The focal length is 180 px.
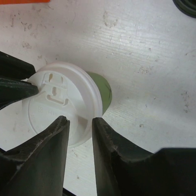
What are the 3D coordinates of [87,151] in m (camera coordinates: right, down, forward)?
(-0.018, 0.091, 0.303)

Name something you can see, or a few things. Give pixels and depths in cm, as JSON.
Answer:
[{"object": "lid", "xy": [58, 96], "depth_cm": 16.4}]

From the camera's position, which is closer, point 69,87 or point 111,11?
point 69,87

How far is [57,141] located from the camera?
0.322 feet

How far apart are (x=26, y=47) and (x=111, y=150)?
0.289 meters

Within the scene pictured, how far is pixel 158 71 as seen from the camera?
0.251 meters

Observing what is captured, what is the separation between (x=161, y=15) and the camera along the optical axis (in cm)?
23.9

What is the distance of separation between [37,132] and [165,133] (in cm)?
18.0

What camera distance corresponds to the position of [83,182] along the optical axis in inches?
12.45

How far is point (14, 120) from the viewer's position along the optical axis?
1.123 feet

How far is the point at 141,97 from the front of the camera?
0.263 metres

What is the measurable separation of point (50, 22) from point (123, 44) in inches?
5.01

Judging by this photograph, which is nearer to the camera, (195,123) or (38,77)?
(38,77)

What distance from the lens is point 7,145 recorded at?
0.359 metres

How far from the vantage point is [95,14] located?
262 mm

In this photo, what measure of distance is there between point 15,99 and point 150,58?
0.183m

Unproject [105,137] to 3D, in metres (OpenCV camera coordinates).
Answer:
(0.004, 0.021, 0.095)

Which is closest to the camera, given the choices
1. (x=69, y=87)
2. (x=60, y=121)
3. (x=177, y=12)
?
(x=60, y=121)
